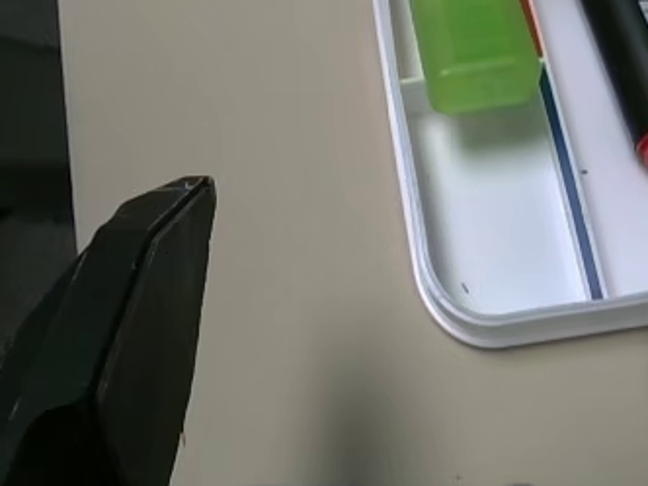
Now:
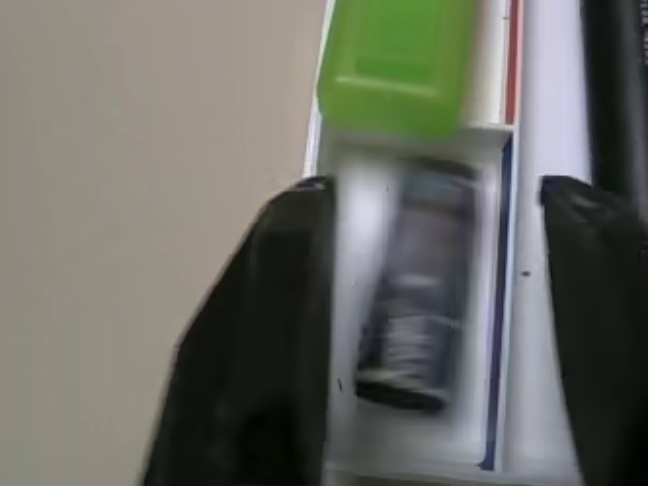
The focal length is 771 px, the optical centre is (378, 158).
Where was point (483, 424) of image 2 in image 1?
[584, 283]
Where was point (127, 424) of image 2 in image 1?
[307, 357]
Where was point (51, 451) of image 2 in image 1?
[253, 392]
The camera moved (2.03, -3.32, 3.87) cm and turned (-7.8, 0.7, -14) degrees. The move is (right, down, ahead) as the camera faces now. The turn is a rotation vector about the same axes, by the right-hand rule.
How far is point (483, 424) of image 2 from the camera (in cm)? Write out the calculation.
Match in image 1: (584, 283)
Lens distortion: small
Corrected for the turn = (584, 283) rotated by (7.8, -0.7, 14) degrees = (548, 222)
Parallax in y = 222 - 424 = -202 px
Pixels from centre = 222 - 158 = 64 px
Depth = (focal length * move down - pixels from centre * move ahead) / parallax = (771 * (-3.32) - 64 * 3.87) / (-202) = (-2559.72 - 247.68) / (-202) = -2807.4 / (-202) = 13.9 cm
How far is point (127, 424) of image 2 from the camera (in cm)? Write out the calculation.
Match in image 1: (307, 357)
Lens distortion: small
Corrected for the turn = (307, 357) rotated by (7.8, -0.7, 14) degrees = (267, 226)
Parallax in y = 226 - 424 = -198 px
Pixels from centre = 226 - 158 = 68 px
Depth = (focal length * move down - pixels from centre * move ahead) / parallax = (771 * (-3.32) - 68 * 3.87) / (-198) = (-2559.72 - 263.16) / (-198) = -2822.88 / (-198) = 14.3 cm
